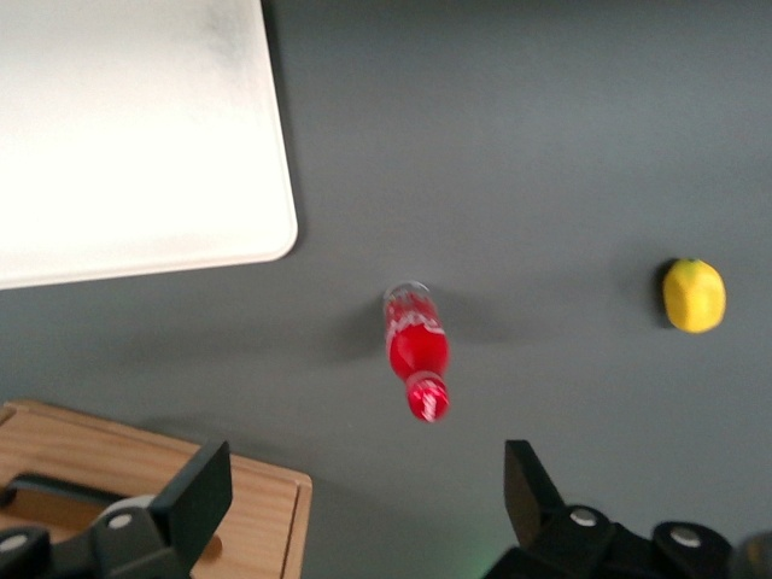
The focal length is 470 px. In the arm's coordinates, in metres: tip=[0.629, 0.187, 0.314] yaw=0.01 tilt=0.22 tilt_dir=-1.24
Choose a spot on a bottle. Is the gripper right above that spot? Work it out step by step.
Bottle: at (416, 350)
Going straight down, the gripper lands at: (359, 236)
Offset right in the image ≈ 0.041 m
Offset up in the image ≈ -0.062 m
Image right, in the arm's axes = (cos(yaw), sin(yaw)) = (cos(0.01), sin(0.01)) = (1.000, 0.010)
Image up, in the arm's axes = (-sin(yaw), cos(yaw)) = (-0.010, 1.000)
Move = offset right · image right + offset up · image up = 0.041 · (1.000, 0.010) + (-0.062) · (-0.010, 1.000) = (0.042, -0.062) m
Target = tip + move = (0.629, 0.187) + (0.042, -0.062) = (0.671, 0.125) m
Length of the move = √(0.042² + (-0.062)²) = 0.075 m
Lined up (within 0.02 m)? 0.075 ≥ 0.02, so no
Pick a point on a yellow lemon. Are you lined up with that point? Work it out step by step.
Yellow lemon: at (696, 296)
Going straight down, the gripper lands at: (359, 236)
Offset right in the image ≈ 0.332 m
Offset up in the image ≈ -0.062 m
Image right, in the arm's axes = (cos(yaw), sin(yaw)) = (cos(0.01), sin(0.01)) = (1.000, 0.010)
Image up, in the arm's axes = (-sin(yaw), cos(yaw)) = (-0.010, 1.000)
Move = offset right · image right + offset up · image up = 0.332 · (1.000, 0.010) + (-0.062) · (-0.010, 1.000) = (0.333, -0.059) m
Target = tip + move = (0.629, 0.187) + (0.333, -0.059) = (0.962, 0.128) m
Length of the move = √(0.333² + (-0.059)²) = 0.338 m
Lined up (within 0.02 m)? 0.338 ≥ 0.02, so no
